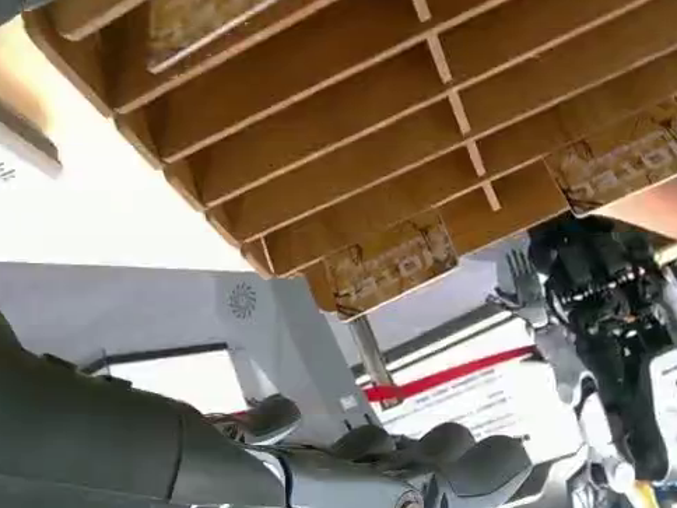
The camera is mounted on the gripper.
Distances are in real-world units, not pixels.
est. distance point (646, 389) to point (500, 385) - 6.34 m
point (389, 95) z distance from camera - 0.22 m
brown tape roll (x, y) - not in view
